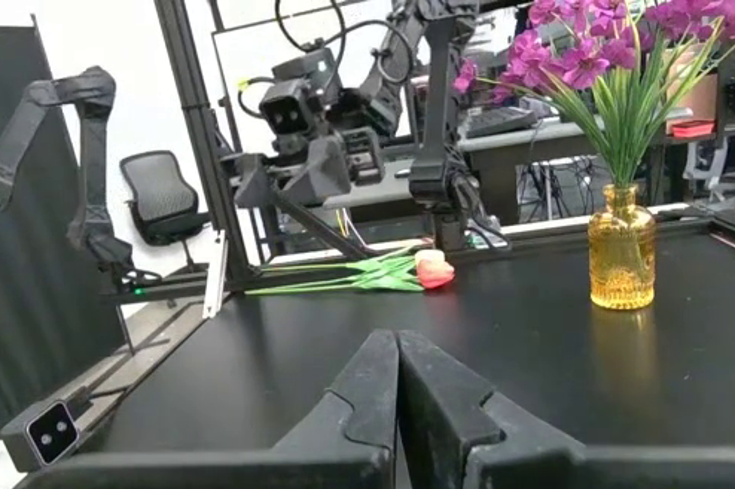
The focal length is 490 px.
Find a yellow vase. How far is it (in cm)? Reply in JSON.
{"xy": [624, 223], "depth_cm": 49.8}
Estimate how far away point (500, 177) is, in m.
1.089
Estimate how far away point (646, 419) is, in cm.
35.6
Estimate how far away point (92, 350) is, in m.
2.552
